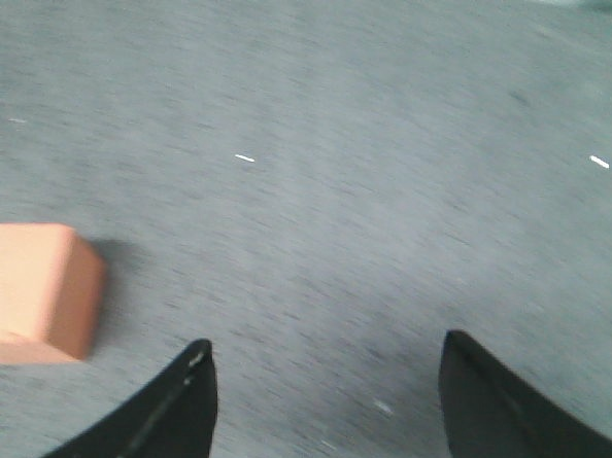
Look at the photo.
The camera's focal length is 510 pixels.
**How far is the orange block from where the fingertips are?**
roughly 7.8 inches

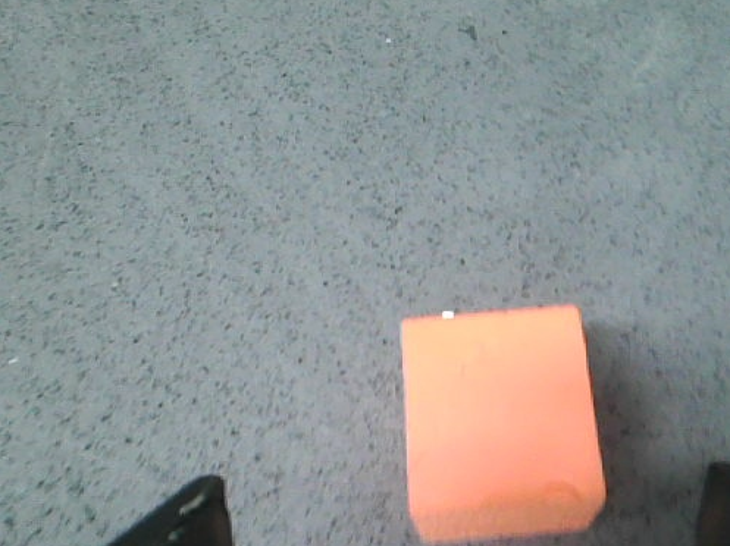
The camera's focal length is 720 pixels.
**How far is the orange block from where the fingertips are?**
roughly 4.2 inches

